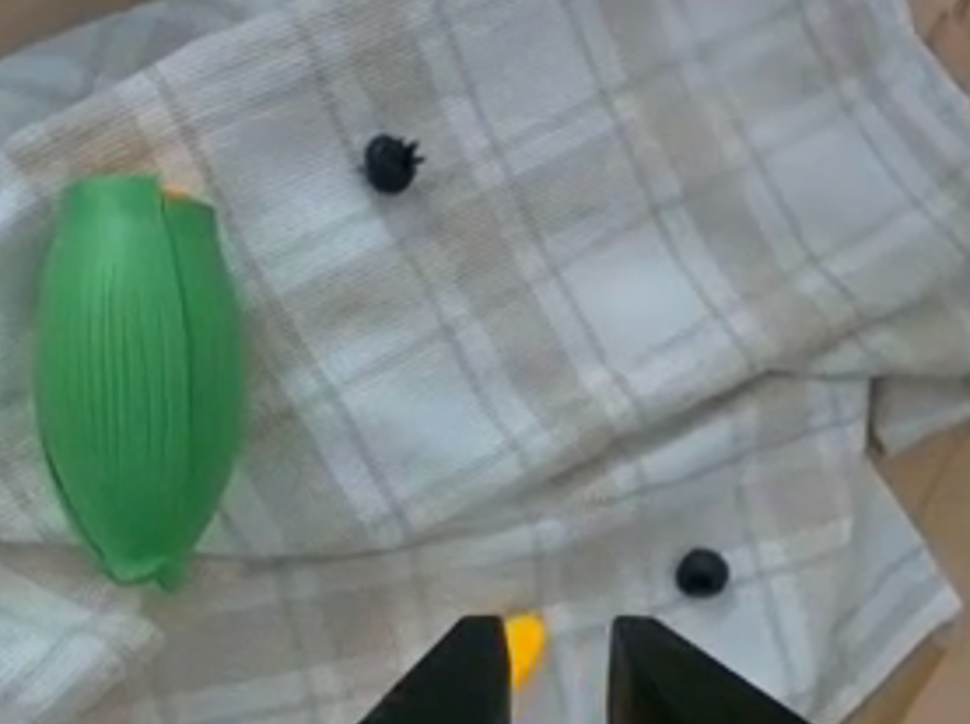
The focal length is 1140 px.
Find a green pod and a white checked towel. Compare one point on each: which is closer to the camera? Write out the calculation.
Green pod: at (141, 375), depth ~ 23.9 cm
White checked towel: at (593, 348), depth ~ 32.6 cm
Compare the depths: 23.9 < 32.6
Closer: green pod
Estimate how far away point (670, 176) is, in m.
0.34
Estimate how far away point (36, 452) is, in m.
0.26
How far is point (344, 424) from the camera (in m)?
0.29
